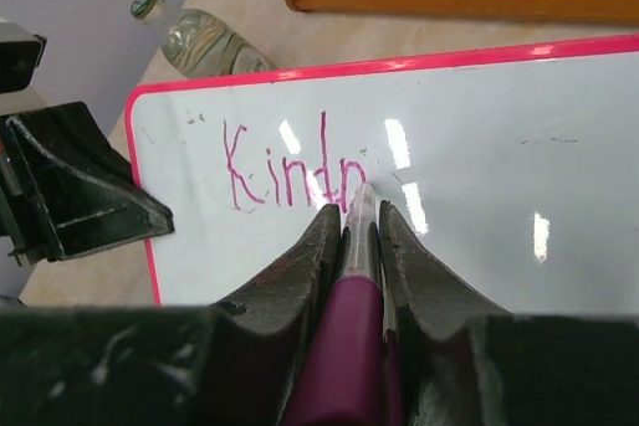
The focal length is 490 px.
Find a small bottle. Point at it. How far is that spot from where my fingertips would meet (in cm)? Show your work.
Where the fingertips would meet: at (363, 214), depth ≈ 14.9 cm
Small bottle: at (199, 45), depth ≈ 44.6 cm
Ahead = object depth - fingertip depth = 44.6 - 14.9 = 29.7 cm
Right of the fingertips ≈ -15.8 cm
Down from the fingertips ≈ -11.5 cm
Straight-line distance = √(ahead² + right² + down²) = √(29.7² + (-15.8)² + (-11.5)²) = 35.6 cm
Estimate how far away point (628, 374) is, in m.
0.032
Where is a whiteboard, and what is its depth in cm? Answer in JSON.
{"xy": [587, 175], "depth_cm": 16.7}
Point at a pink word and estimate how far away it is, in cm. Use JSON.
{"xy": [316, 181], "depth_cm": 23.7}
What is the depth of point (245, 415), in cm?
4.5
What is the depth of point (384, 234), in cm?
12.1
